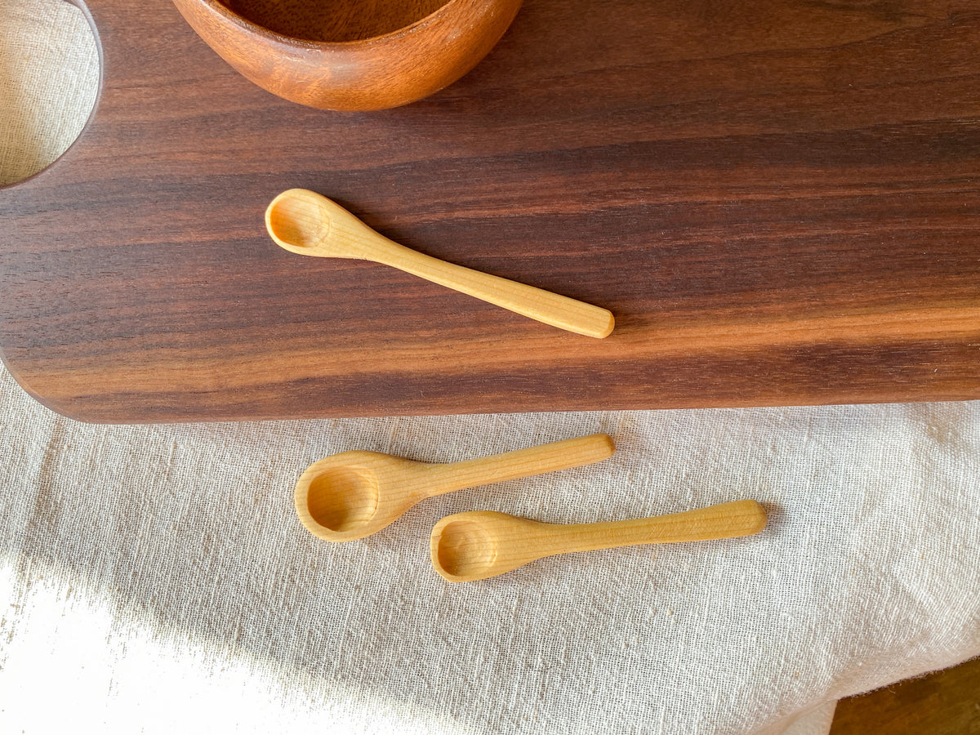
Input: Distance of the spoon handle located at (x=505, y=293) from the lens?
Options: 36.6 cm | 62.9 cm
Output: 36.6 cm
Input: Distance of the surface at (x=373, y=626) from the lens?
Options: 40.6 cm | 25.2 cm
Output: 40.6 cm
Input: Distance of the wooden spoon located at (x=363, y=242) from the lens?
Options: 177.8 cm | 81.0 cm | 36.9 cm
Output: 36.9 cm
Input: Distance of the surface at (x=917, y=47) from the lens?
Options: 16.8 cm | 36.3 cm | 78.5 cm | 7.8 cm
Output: 36.3 cm
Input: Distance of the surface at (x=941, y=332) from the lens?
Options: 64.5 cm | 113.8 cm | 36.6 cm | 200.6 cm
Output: 36.6 cm
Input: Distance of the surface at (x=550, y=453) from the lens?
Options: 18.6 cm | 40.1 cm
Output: 40.1 cm
